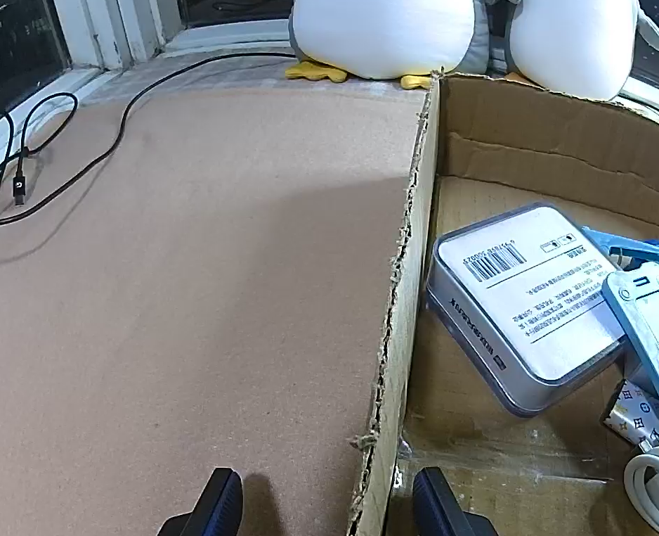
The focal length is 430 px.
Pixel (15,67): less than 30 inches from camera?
yes
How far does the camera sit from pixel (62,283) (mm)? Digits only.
199
